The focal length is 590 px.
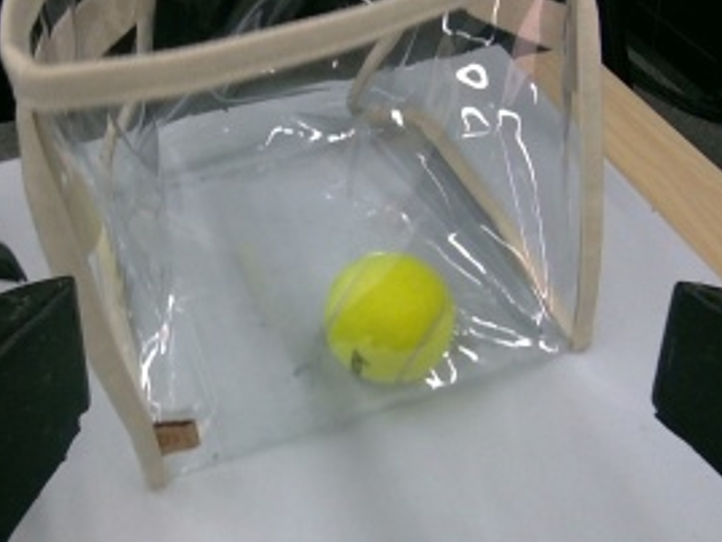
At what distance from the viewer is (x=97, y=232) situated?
17.1 centimetres

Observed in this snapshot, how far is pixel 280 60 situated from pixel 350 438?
208 millimetres

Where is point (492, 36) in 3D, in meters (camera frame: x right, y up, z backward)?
(0.088, 0.159, -0.398)

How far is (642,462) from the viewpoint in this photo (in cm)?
30.7

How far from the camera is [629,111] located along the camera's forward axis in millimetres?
503

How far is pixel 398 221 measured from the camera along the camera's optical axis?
389 mm

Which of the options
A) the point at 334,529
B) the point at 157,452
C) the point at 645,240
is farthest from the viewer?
the point at 645,240

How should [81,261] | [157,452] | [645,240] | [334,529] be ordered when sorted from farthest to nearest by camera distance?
1. [645,240]
2. [334,529]
3. [157,452]
4. [81,261]

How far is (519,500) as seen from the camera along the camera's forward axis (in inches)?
11.46

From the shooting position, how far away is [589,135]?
0.887 ft

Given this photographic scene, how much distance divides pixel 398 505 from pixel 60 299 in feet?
0.796

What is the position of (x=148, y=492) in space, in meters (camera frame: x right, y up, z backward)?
(-0.104, -0.108, -0.279)

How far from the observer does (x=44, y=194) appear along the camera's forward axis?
145 mm

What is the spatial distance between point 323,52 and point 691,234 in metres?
0.361

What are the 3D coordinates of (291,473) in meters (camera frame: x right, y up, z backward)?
(-0.035, -0.101, -0.290)

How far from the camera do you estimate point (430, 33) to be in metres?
0.391

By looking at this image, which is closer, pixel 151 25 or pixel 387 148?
pixel 151 25

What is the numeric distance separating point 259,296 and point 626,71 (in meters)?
1.402

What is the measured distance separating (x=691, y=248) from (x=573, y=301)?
0.119 meters

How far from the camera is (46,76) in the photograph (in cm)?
12.5

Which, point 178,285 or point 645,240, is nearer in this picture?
point 178,285

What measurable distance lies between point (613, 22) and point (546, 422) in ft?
4.410
